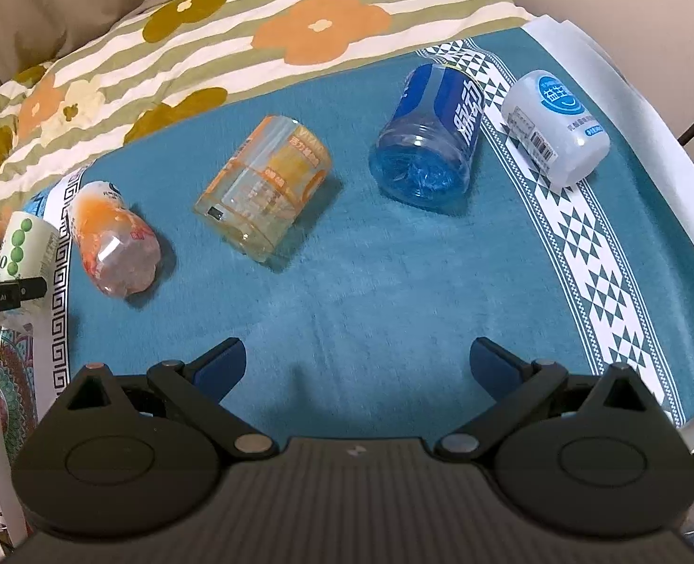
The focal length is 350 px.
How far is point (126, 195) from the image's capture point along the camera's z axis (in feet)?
0.902

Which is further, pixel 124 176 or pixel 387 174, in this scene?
pixel 124 176

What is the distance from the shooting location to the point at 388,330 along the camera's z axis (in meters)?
0.217

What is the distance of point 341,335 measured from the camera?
219 millimetres

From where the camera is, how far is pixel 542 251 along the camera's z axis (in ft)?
0.721

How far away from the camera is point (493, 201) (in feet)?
0.773

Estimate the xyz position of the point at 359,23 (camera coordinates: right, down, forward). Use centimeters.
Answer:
(2.3, -53.3, 58.5)

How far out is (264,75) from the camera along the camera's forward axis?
0.563 meters

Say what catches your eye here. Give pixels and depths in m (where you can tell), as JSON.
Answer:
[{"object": "blue cup", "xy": [430, 134], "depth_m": 0.183}, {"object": "white cup", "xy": [558, 124], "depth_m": 0.189}, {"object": "teal cloth", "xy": [350, 298], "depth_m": 0.225}, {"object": "orange cartoon cup", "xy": [115, 242], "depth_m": 0.194}, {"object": "yellow-orange clear cup", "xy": [265, 185]}]

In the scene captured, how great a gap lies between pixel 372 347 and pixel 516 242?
12.2 cm

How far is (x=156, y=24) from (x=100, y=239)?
3.004 feet

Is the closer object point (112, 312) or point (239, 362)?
point (239, 362)

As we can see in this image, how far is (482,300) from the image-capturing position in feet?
0.706

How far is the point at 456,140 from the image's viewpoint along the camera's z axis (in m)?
0.186

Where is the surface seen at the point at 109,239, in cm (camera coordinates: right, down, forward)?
(-15.8, -2.5, 19.3)

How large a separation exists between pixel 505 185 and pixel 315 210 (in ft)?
0.468

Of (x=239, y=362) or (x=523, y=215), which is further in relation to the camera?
(x=523, y=215)

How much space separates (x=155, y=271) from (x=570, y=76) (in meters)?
0.435
